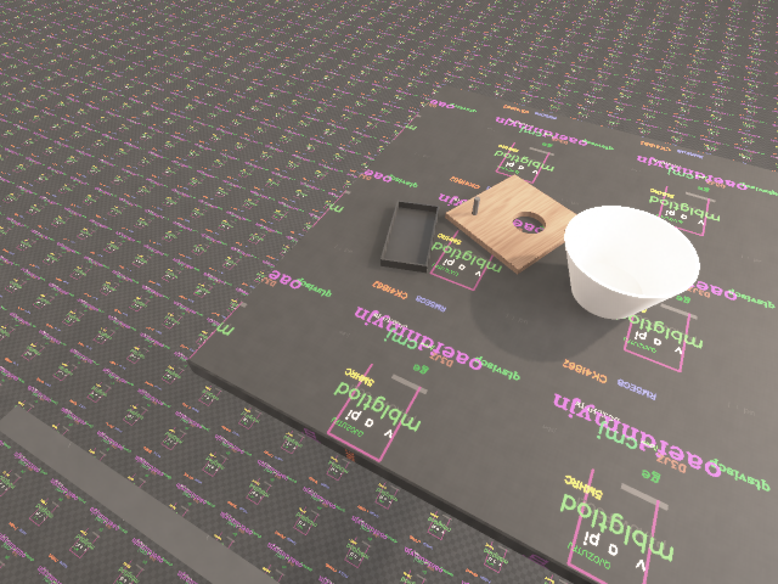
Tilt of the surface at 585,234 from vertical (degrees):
21
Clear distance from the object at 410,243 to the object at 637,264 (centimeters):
16
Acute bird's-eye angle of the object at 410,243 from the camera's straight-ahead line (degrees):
11
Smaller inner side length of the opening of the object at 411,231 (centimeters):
6
